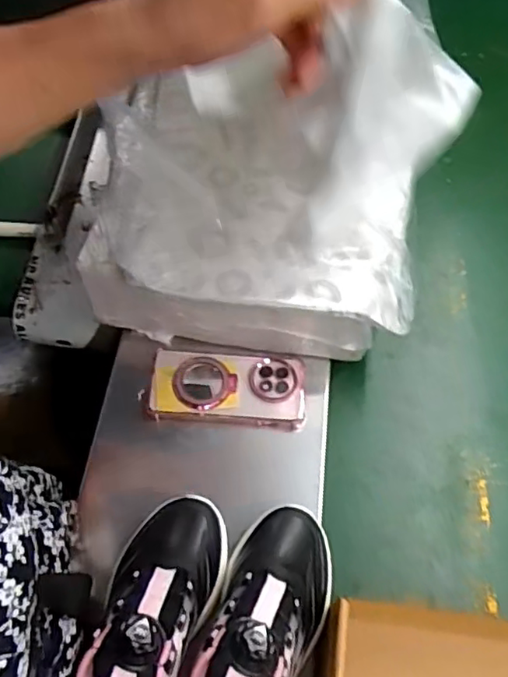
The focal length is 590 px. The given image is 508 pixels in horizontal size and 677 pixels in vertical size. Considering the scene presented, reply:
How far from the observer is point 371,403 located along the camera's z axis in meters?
0.650

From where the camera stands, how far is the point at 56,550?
45.2cm

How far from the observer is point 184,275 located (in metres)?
0.571

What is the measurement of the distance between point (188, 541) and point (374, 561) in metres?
0.198

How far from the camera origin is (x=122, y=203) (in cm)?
61.7

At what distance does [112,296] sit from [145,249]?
0.064m

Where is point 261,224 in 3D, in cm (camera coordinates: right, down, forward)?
(0.7, -12.0, 61.8)

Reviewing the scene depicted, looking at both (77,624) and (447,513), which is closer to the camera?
(77,624)

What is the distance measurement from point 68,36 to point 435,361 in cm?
52.4

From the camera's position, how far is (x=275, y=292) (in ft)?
1.913

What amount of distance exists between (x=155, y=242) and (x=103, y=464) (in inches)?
17.36

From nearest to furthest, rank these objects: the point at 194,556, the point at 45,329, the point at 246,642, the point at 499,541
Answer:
the point at 246,642, the point at 194,556, the point at 499,541, the point at 45,329

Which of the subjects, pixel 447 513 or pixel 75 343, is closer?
pixel 447 513

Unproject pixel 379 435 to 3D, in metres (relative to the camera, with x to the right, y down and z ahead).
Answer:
(0.135, 0.105, 0.631)

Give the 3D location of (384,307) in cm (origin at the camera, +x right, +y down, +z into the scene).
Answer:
(13.5, -3.2, 60.9)

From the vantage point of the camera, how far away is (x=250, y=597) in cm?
45.1

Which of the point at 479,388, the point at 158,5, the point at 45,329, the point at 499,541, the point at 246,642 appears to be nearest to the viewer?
the point at 158,5

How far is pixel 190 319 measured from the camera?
61.8 cm

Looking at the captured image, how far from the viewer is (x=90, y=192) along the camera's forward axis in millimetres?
872

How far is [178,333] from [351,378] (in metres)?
0.199

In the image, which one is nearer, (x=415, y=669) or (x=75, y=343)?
(x=415, y=669)

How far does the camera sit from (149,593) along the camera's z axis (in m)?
0.445

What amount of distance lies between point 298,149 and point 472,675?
47.2 cm
